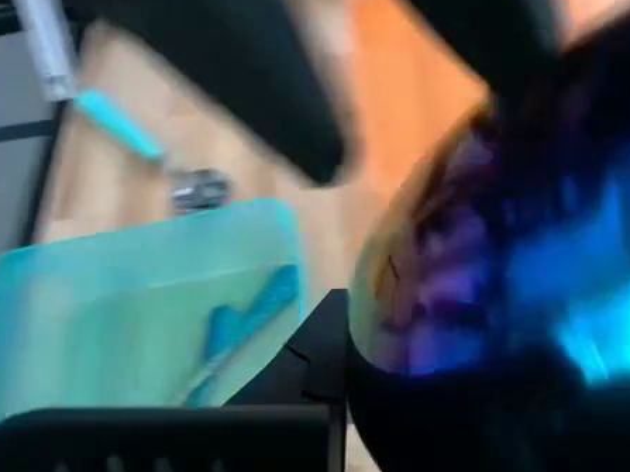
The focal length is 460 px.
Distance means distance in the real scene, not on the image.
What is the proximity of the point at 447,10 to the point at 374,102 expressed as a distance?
28.6cm

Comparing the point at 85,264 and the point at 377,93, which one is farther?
the point at 377,93

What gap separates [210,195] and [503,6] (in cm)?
28.9

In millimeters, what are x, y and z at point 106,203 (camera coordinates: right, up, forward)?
(-158, 25, 350)

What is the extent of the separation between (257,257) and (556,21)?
25.8 cm

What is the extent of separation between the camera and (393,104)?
346mm

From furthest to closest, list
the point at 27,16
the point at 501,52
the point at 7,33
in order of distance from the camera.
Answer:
the point at 7,33 > the point at 27,16 > the point at 501,52

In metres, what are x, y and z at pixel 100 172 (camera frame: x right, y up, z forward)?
(-0.169, 0.050, 0.364)

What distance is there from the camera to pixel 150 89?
1.300 feet

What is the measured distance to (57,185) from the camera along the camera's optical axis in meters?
0.364

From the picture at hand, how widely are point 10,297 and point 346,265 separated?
21.5cm

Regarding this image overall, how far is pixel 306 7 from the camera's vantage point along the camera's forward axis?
0.410 metres

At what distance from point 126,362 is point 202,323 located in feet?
0.176

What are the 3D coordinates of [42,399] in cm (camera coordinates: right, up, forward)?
(-17.2, -10.3, 29.0)

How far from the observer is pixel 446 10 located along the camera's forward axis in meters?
0.073

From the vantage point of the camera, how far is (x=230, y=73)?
0.058 metres

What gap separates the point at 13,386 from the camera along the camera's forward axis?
295mm

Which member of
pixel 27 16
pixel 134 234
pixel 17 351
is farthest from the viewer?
pixel 27 16

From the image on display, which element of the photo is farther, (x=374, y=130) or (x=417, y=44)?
(x=417, y=44)

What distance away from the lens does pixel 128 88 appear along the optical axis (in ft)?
1.316

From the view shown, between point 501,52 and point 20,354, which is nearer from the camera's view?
point 501,52

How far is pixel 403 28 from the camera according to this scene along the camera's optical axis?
377 mm

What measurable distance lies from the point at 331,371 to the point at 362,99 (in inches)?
12.37
